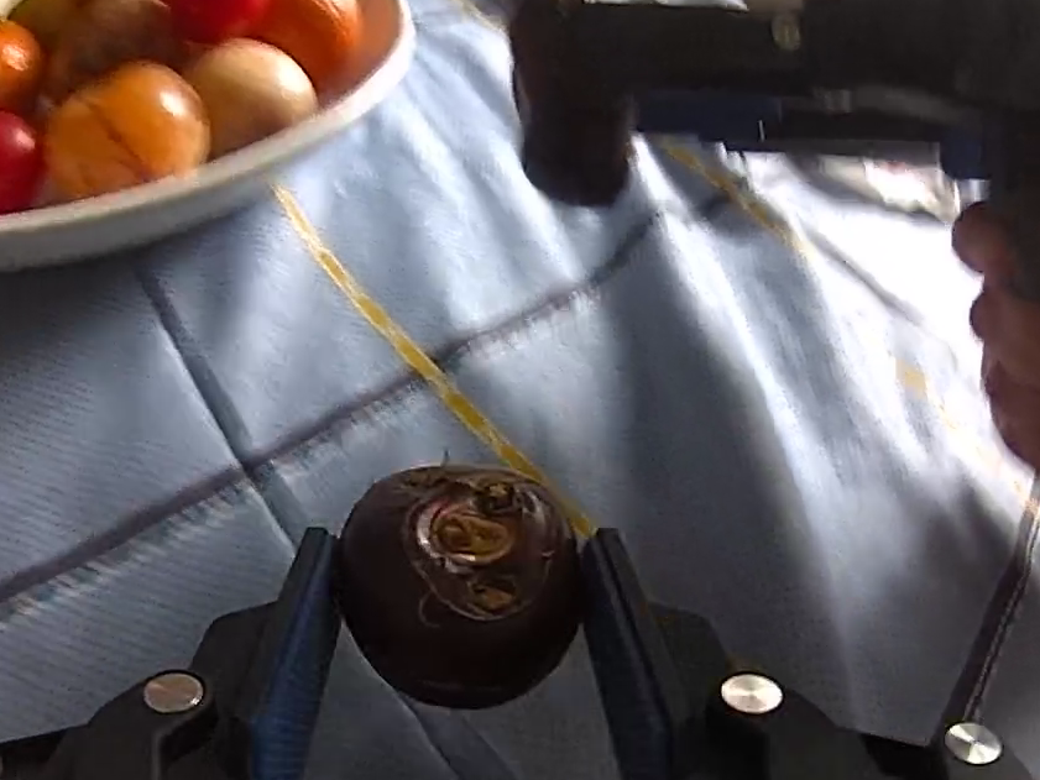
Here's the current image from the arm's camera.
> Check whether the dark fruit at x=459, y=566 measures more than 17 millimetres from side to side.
yes
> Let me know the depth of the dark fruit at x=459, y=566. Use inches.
roughly 4.2 inches
